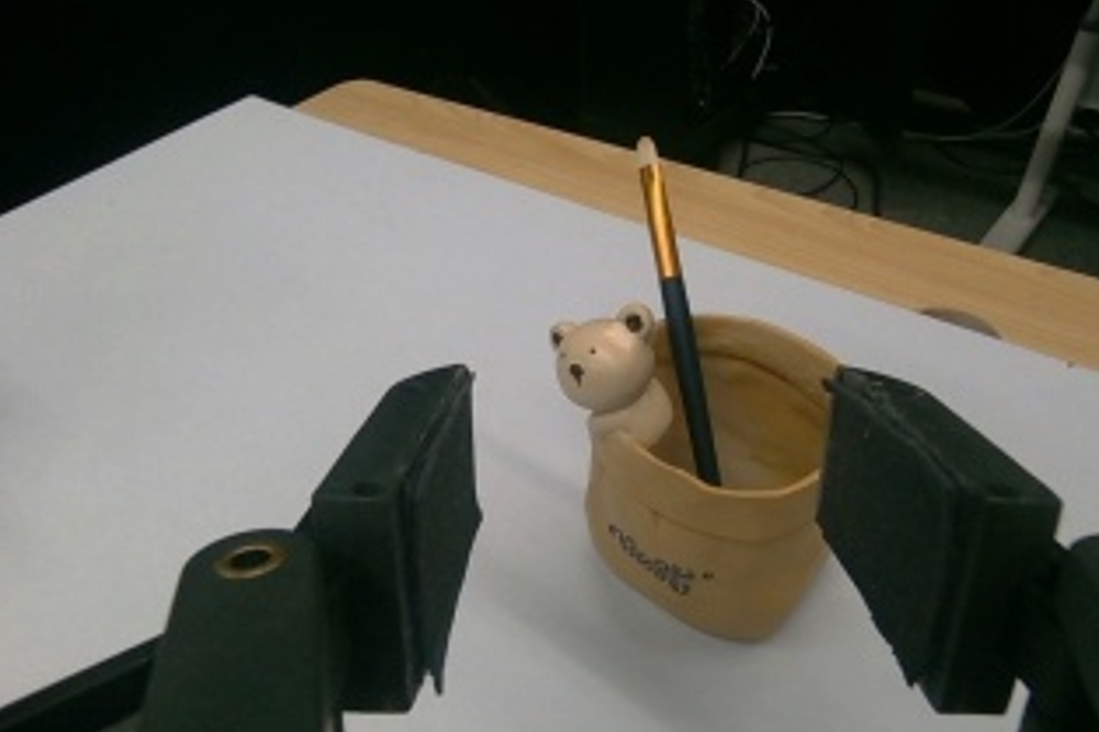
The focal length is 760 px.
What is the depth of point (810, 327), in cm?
35.5
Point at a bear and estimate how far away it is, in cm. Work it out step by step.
Location: (603, 348)
Endpoints: (600, 320), (621, 430)
Apparent size = sqrt((621 - 600)^2 + (430 - 320)^2) = 112 px
True size: about 3.1 cm
Distance = focal length * true size / apparent size = 760 * 3.1 / 112 = 21.0 cm
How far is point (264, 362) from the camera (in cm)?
37.3
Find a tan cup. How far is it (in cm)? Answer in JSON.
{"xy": [719, 551], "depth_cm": 21.1}
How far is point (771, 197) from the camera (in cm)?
47.7
